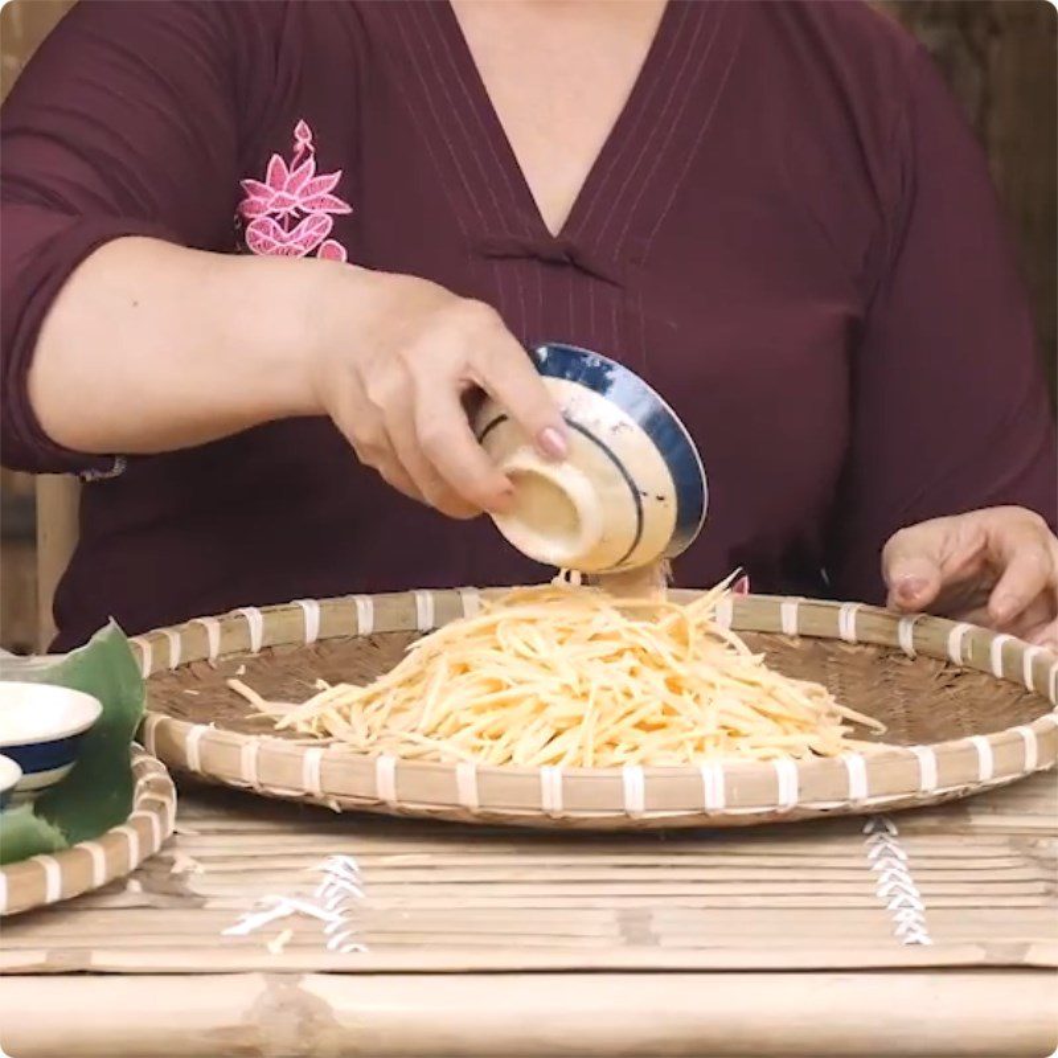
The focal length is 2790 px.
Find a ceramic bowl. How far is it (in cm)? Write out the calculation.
Position in the image: (601, 471)
Opposite edges: (532, 352), (656, 561)
Apparent size = sqrt((656 - 532)^2 + (561 - 352)^2) = 243 px
True size ≈ 11.2 cm
Distance from the camera = focal length * true size / apparent size = 2790 * 11.2 / 243 = 128.6 cm
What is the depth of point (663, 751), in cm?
126.2
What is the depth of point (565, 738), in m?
1.264
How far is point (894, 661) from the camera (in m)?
1.496
